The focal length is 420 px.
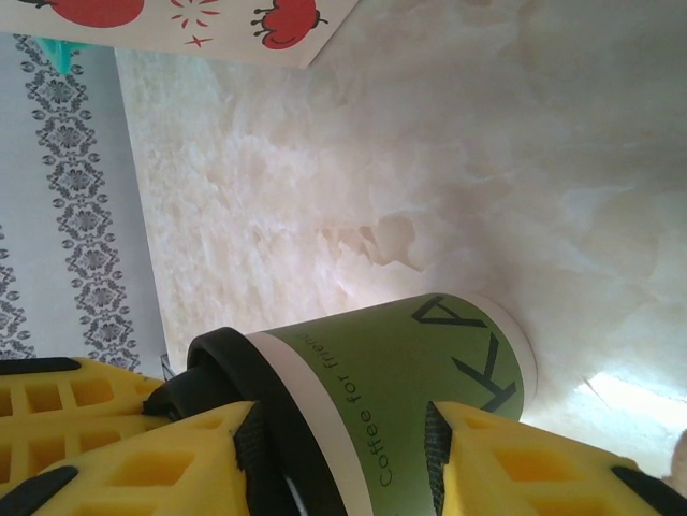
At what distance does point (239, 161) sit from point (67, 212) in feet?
1.383

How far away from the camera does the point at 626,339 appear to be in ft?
0.444

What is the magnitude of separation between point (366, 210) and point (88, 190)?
558 mm

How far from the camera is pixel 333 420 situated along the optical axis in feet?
0.334

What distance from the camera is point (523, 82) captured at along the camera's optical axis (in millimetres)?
144

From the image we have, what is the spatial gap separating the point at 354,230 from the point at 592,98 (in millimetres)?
131

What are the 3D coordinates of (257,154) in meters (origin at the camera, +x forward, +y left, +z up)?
(0.304, 0.063, 0.078)

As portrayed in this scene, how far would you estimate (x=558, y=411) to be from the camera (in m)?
0.160

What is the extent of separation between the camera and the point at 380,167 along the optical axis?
209mm

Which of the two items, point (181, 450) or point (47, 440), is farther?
point (47, 440)

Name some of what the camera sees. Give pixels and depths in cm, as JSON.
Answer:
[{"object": "cup", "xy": [429, 366], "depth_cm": 12.9}]

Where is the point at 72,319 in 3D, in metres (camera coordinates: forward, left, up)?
(0.632, 0.410, -0.086)

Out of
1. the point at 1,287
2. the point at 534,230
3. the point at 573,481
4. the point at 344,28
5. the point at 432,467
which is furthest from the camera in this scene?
the point at 1,287

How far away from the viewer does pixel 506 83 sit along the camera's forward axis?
15.0 cm

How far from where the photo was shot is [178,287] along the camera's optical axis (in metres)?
0.545

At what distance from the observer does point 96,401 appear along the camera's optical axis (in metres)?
0.128

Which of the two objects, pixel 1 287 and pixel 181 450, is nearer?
pixel 181 450

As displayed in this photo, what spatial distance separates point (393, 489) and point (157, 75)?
1.551 ft
